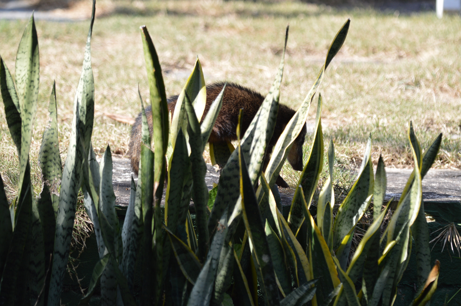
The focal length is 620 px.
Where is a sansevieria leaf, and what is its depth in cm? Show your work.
Position in the image: (249, 152)
Endpoints: (212, 231), (286, 28)
Size in pixels = √((286 − 212)² + (231 − 28)²) = 216 px
True size ≈ 42.8 cm
Depth = focal length × true size ÷ size in pixels = 620 × 42.8 ÷ 216 = 122.9 cm
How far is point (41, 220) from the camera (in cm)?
128.2
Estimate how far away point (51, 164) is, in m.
1.299
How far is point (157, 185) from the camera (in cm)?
114.6
